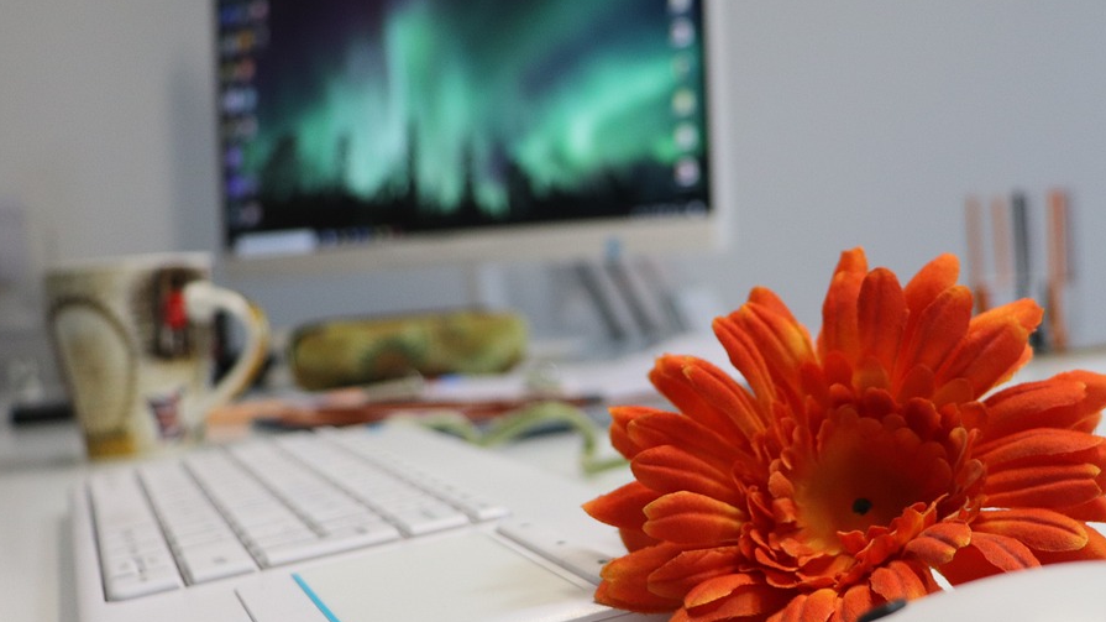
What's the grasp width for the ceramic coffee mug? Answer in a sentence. Measured across, the ceramic coffee mug comes to 10.0 centimeters.
